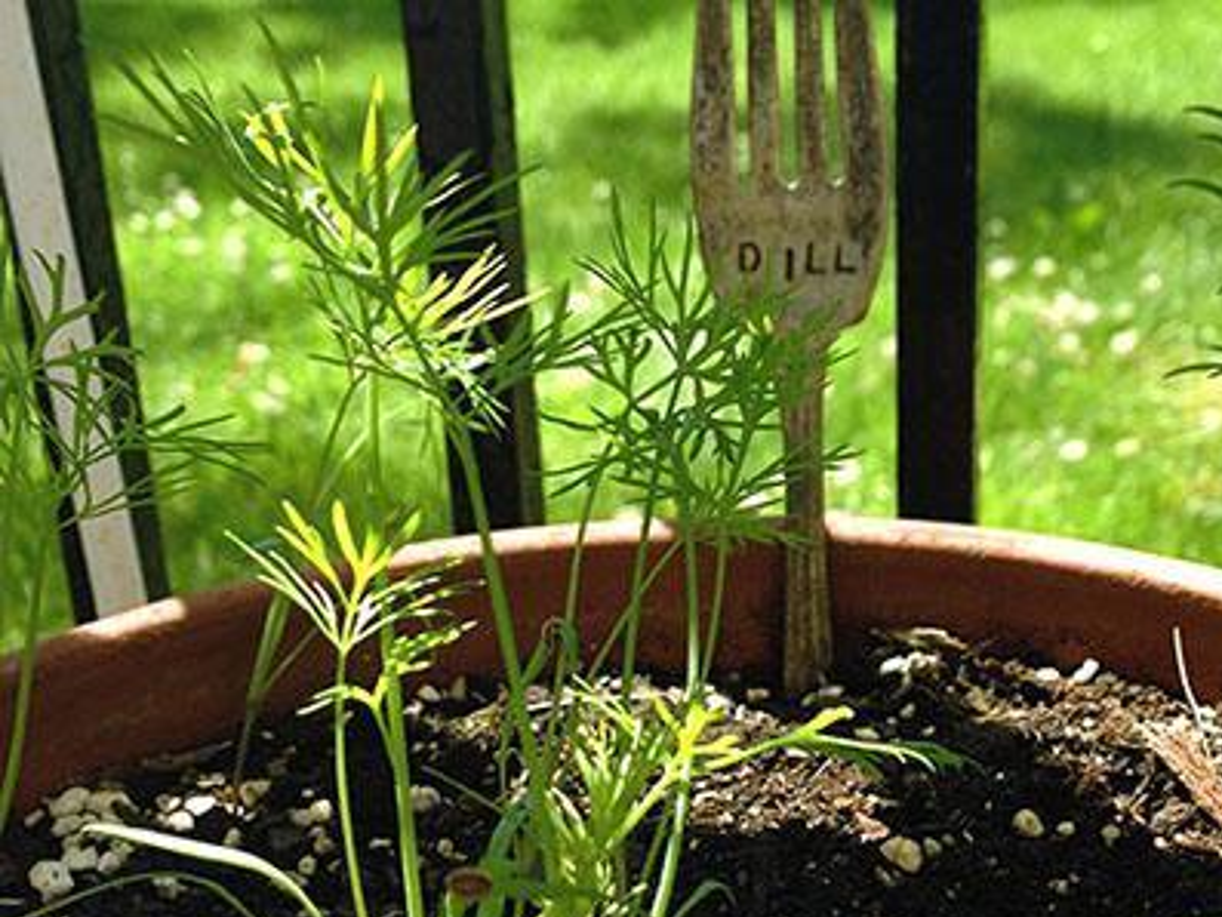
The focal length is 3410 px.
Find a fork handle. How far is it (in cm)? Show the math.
Position in the image: (807, 543)
Edges: (807, 690), (817, 358)
Size in pixels = √((817 - 807)² + (690 - 358)²) = 332 px
Real size ≈ 4.1 cm
Depth = focal length · real size / size in pixels = 3410 · 4.1 / 332 = 42.1 cm
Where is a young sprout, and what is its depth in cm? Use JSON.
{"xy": [617, 724], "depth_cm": 37.0}
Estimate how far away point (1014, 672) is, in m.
0.430
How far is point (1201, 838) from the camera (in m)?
0.398
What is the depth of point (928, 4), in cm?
43.8
